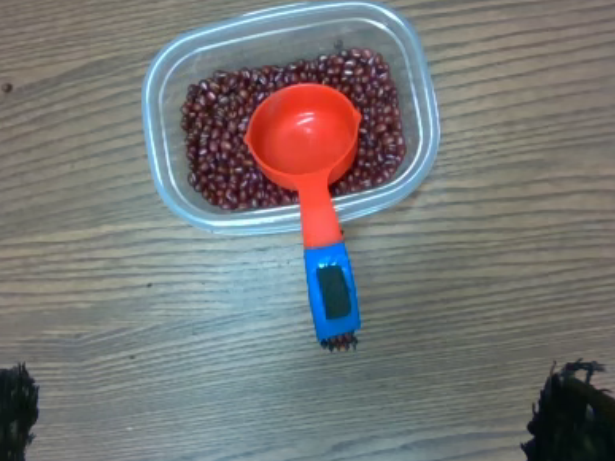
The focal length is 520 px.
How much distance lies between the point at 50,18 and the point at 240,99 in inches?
6.60

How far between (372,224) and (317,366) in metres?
0.101

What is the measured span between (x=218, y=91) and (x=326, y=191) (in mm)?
104

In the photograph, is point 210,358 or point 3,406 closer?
point 3,406

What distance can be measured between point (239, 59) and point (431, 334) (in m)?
0.213

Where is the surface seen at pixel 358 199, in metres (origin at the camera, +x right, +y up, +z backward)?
(0.027, 0.017, -0.278)

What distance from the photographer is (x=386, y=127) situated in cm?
31.3

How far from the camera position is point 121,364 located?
356 millimetres

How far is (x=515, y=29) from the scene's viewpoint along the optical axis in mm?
342

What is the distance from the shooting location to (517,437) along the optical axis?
0.339 metres

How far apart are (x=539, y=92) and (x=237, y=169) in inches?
8.05

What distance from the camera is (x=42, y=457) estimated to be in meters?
0.359

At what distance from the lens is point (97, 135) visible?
359 millimetres

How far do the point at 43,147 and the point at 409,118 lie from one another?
0.256 metres

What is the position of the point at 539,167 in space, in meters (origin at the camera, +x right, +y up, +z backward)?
(0.151, 0.041, -0.340)

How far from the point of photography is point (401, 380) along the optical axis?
34.4 centimetres

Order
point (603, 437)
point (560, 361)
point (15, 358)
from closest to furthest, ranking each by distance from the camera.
point (603, 437) < point (560, 361) < point (15, 358)

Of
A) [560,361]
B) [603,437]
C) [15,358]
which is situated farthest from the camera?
[15,358]

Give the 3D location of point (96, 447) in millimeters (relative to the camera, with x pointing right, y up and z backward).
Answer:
(-146, -150, -356)

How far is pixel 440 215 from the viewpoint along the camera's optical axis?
0.344 meters

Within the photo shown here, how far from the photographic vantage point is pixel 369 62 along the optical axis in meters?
0.312

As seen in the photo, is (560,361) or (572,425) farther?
(560,361)

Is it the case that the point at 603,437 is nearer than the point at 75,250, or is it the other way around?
the point at 603,437
